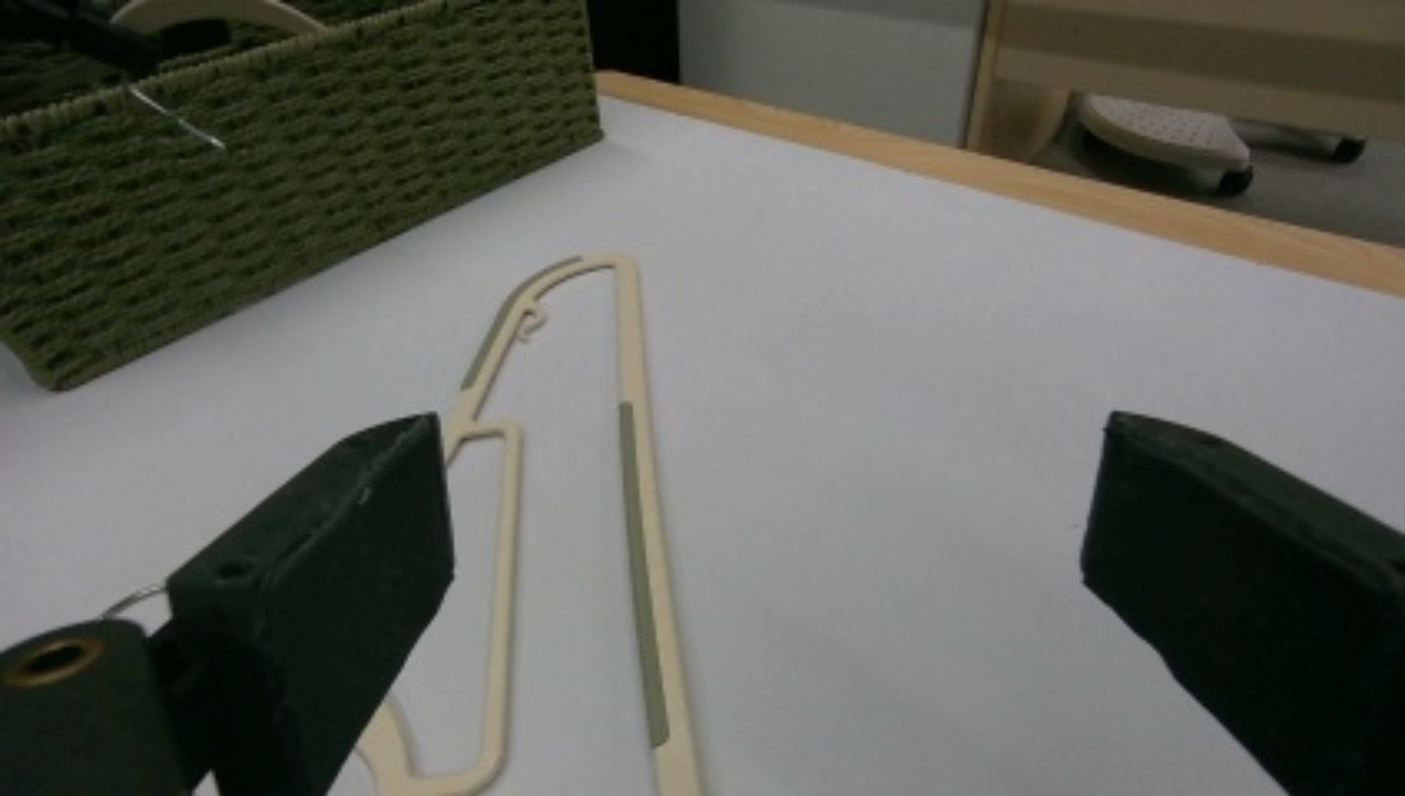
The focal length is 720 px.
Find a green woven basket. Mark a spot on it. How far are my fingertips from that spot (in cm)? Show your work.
Where the fingertips would meet: pixel (758, 439), depth ≈ 11.2 cm
Green woven basket: pixel (379, 117), depth ≈ 41.7 cm
Forward = object depth - fingertip depth = 41.7 - 11.2 = 30.5 cm
Right of the fingertips ≈ -19.6 cm
Down from the fingertips ≈ -16.9 cm
Distance = √(forward² + right² + down²) = √(30.5² + (-19.6)² + (-16.9)²) = 40.0 cm
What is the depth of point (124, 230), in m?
0.350
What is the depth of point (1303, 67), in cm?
109.8
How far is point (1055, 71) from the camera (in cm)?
132.7
